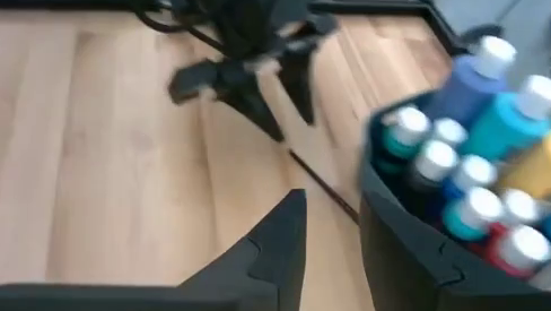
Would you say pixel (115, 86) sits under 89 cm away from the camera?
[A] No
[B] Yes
B
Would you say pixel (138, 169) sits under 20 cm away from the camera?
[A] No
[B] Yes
A
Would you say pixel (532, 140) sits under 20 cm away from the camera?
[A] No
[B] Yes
A
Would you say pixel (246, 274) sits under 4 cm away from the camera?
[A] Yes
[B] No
B
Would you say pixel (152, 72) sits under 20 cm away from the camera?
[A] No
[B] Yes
A
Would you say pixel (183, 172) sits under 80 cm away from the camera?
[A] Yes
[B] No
A
